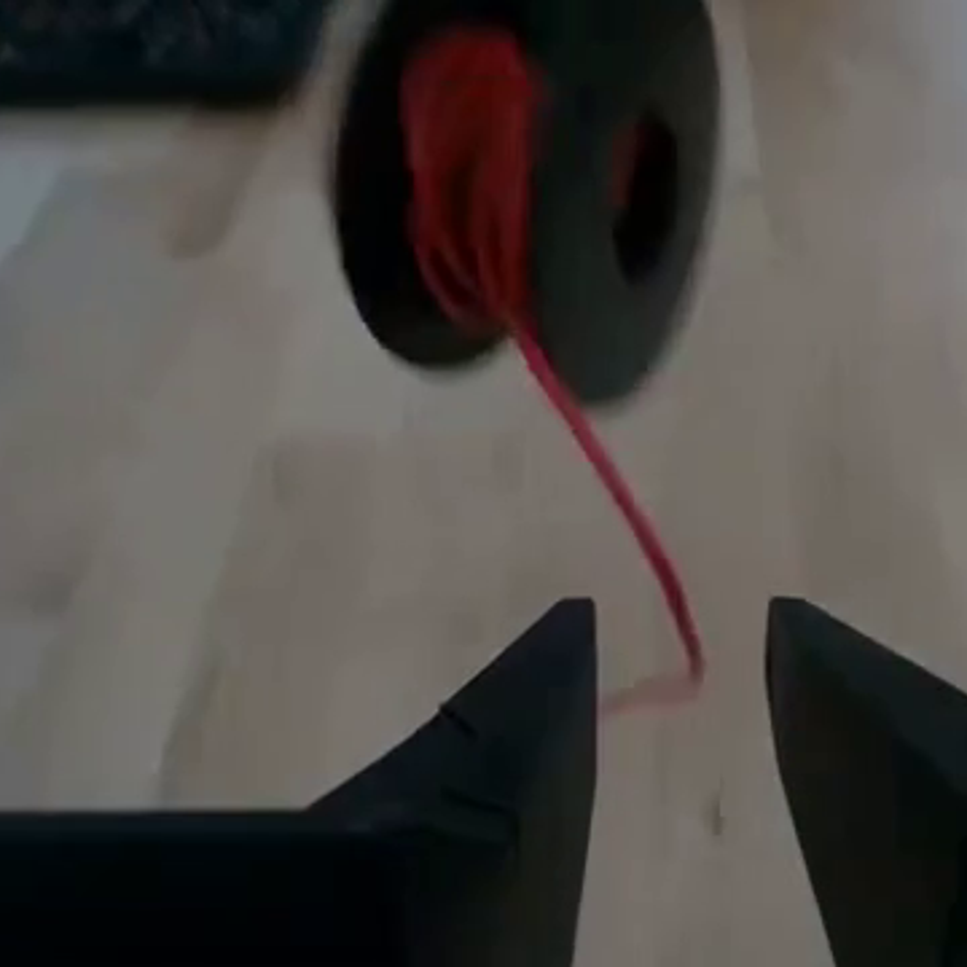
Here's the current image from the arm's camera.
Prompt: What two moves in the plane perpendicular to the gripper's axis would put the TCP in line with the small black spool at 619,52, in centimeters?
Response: left: 1, up: 7

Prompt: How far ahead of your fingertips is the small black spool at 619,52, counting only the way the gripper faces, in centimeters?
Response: 4

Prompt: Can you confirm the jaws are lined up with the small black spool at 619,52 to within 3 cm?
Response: no

